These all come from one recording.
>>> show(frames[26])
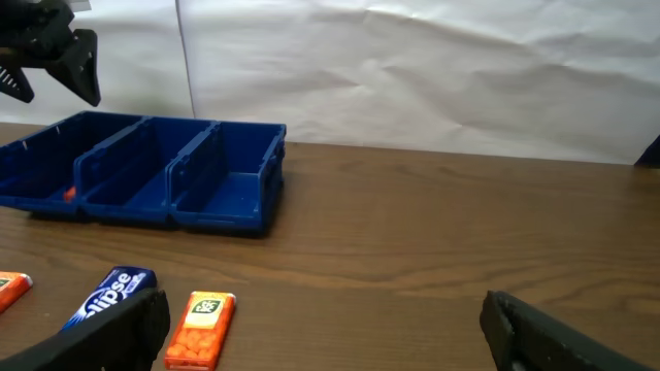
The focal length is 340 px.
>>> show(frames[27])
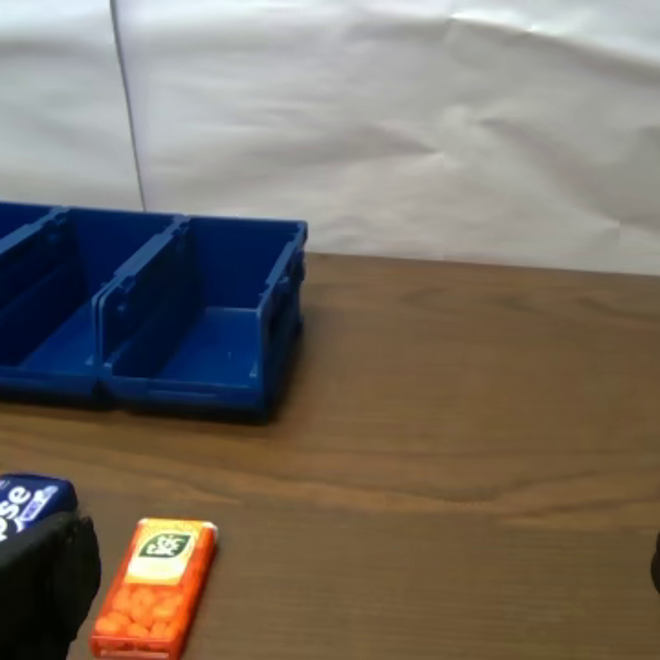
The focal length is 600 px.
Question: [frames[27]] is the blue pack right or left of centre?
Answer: Left.

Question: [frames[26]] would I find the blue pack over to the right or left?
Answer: Left.

